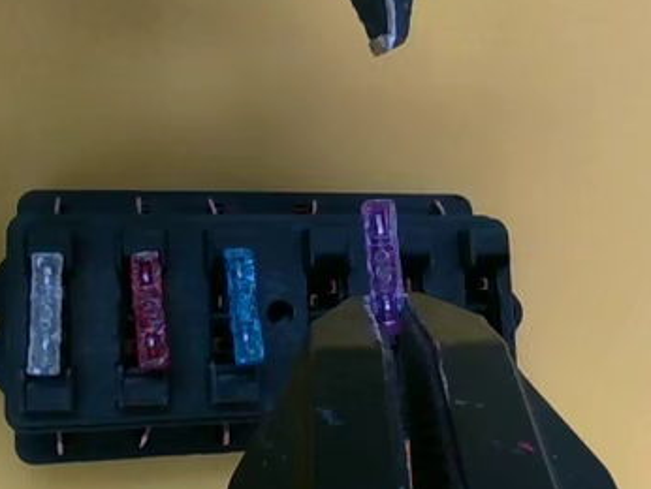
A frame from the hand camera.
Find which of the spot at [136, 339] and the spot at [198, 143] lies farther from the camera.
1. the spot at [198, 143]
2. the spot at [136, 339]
1.
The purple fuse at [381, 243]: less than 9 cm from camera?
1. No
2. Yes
1.
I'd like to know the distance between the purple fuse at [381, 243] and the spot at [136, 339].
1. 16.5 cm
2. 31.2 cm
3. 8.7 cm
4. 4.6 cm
4.
